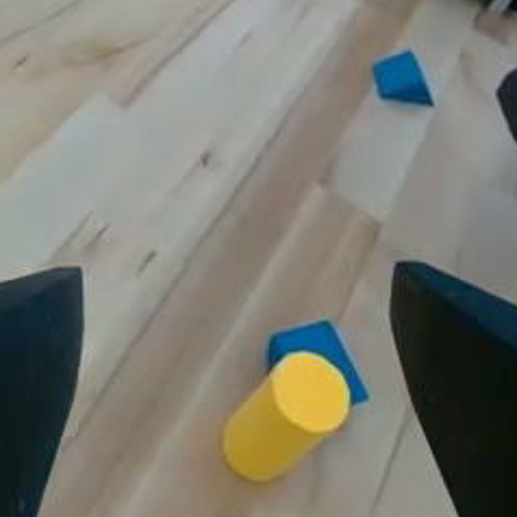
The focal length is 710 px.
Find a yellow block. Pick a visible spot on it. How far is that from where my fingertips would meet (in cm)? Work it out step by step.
Where the fingertips would meet: at (237, 297), depth ≈ 11.0 cm
Yellow block: at (292, 413), depth ≈ 24.6 cm
Ahead = object depth − fingertip depth = 24.6 − 11.0 = 13.6 cm
Right of the fingertips ≈ 3.2 cm
Down from the fingertips ≈ 6.5 cm
Straight-line distance = √(ahead² + right² + down²) = √(13.6² + 3.2² + 6.5²) = 15.4 cm
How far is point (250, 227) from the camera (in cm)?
37.0
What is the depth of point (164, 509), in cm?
27.2
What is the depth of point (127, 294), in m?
0.326
